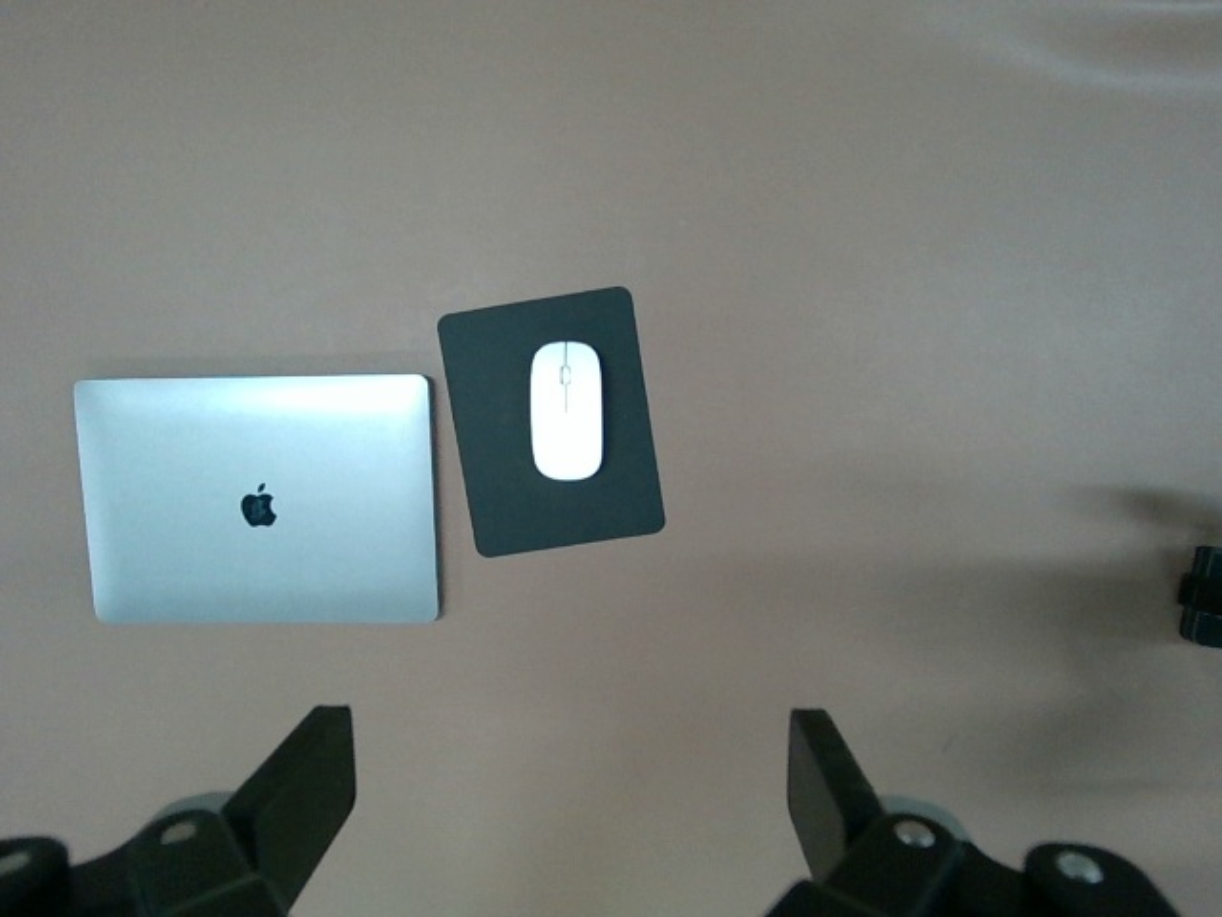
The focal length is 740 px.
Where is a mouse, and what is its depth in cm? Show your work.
Position in the image: (566, 371)
Edge pixels: (567, 341), (567, 480)
Size in the image = 480 − 341 = 139 px
Real size ≈ 11.4 cm
Depth = focal length × real size / size in the image = 740 × 11.4 / 139 = 60.7 cm
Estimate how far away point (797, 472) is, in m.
0.63
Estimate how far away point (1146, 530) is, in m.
0.63
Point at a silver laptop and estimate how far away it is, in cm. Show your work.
Position in the image: (270, 497)
Edge pixels: (84, 503), (432, 497)
Size in the image = √((432 − 84)² + (503 − 497)²) = 348 px
Real size ≈ 30.4 cm
Depth = focal length × real size / size in the image = 740 × 30.4 / 348 = 64.6 cm
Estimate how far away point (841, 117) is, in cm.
59.4
